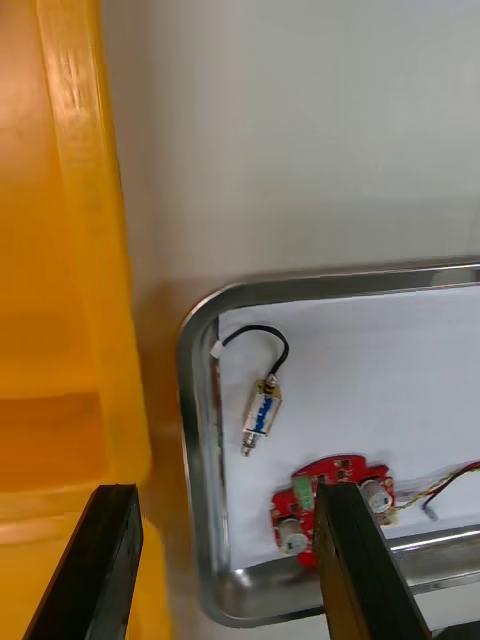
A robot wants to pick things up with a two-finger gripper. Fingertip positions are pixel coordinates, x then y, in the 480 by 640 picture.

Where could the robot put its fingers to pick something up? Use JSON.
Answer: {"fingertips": [[226, 406], [284, 415]]}

